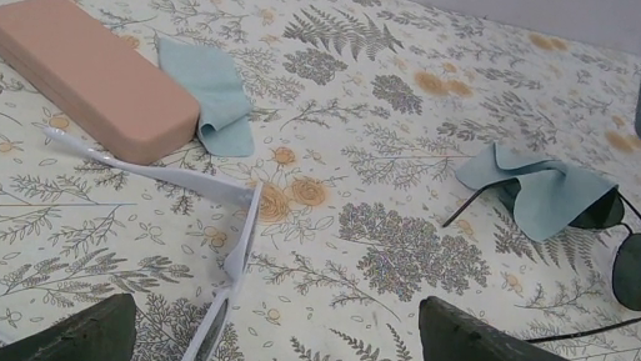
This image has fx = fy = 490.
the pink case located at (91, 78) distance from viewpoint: 34 cm.
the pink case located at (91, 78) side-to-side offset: Left: 13 cm.
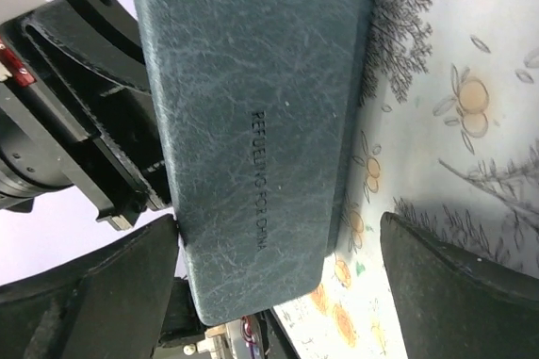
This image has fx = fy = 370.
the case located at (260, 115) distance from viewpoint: 12 cm.
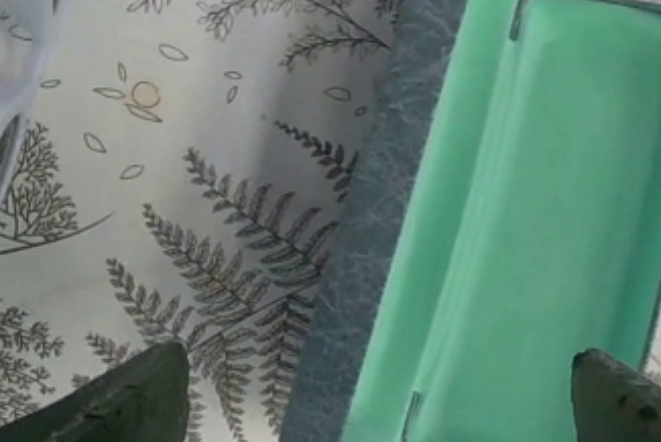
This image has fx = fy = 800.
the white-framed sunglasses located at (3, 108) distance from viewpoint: 17 cm.
